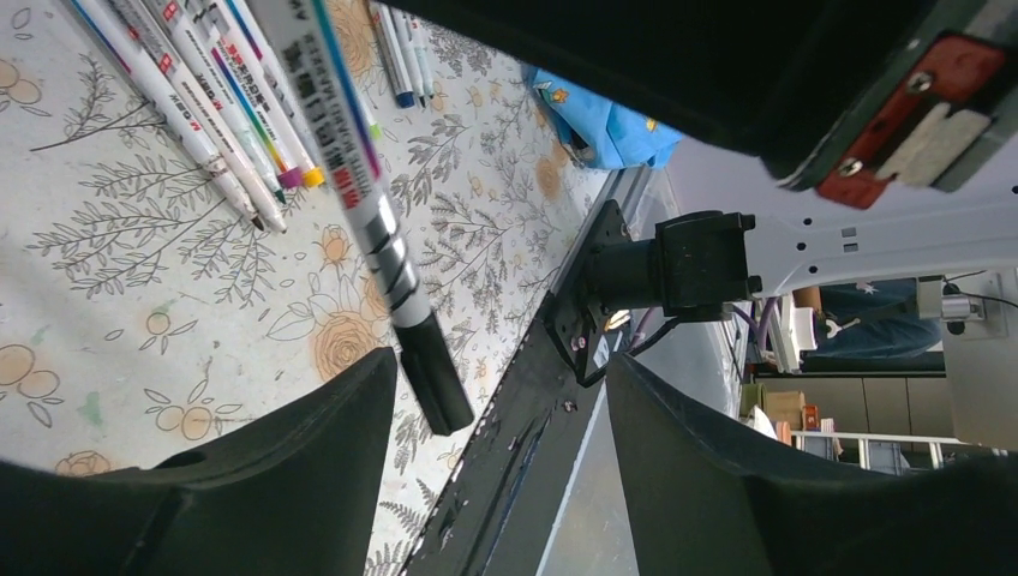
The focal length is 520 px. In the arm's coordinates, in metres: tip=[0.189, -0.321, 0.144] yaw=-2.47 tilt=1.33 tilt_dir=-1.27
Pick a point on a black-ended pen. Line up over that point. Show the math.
Black-ended pen: pixel (294, 23)
Spot straight below the gripper: (253, 380)
Offset right in the image ~ -0.086 m (measured in the arm's xy plane; from this camera angle, the point appears right of the landing spot)
Offset up in the image ~ 0.041 m
Image right, in the arm's axes = (cos(yaw), sin(yaw)) = (cos(-2.47), sin(-2.47)) = (-0.783, -0.622)
Image up, in the arm's axes = (-sin(yaw), cos(yaw)) = (0.622, -0.783)
Move = offset right * image right + offset up * image up = -0.086 * (-0.783, -0.622) + 0.041 * (0.622, -0.783) = (0.093, 0.021) m
Goal = tip + move = (0.189, -0.321) + (0.093, 0.021) = (0.282, -0.300) m
Distance to move = sqrt(0.093**2 + 0.021**2) = 0.095 m
Lined up before the move (within 0.02 m)? 0.095 >= 0.02, so no
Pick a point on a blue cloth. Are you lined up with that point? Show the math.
Blue cloth: pixel (627, 141)
Spot straight below the gripper: (253, 380)
Offset right in the image ~ 0.339 m
Offset up in the image ~ 0.270 m
Image right, in the arm's axes = (cos(yaw), sin(yaw)) = (cos(-2.47), sin(-2.47)) = (-0.783, -0.622)
Image up, in the arm's axes = (-sin(yaw), cos(yaw)) = (0.622, -0.783)
Move = offset right * image right + offset up * image up = 0.339 * (-0.783, -0.622) + 0.270 * (0.622, -0.783) = (-0.097, -0.422) m
Goal = tip + move = (0.189, -0.321) + (-0.097, -0.422) = (0.092, -0.743) m
Distance to move = sqrt((-0.097)**2 + (-0.422)**2) = 0.433 m
Lined up (within 0.02 m)? 0.433 >= 0.02, so no
